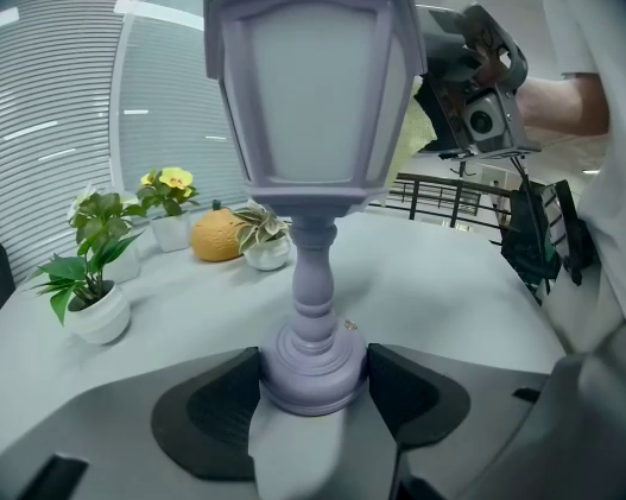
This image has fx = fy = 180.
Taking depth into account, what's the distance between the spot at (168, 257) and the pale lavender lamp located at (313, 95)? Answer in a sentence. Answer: The distance from the spot at (168, 257) to the pale lavender lamp located at (313, 95) is 14.1 in.
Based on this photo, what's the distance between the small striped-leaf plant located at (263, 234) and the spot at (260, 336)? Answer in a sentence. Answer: The distance from the small striped-leaf plant located at (263, 234) to the spot at (260, 336) is 4.1 in.
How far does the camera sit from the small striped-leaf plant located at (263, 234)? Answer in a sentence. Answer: From where the picture was taken, the small striped-leaf plant located at (263, 234) is about 7.5 in away.
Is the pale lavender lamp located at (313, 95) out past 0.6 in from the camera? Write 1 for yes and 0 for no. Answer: 1
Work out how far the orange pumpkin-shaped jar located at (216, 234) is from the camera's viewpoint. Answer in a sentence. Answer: The camera sees the orange pumpkin-shaped jar located at (216, 234) at a depth of 9.4 in.
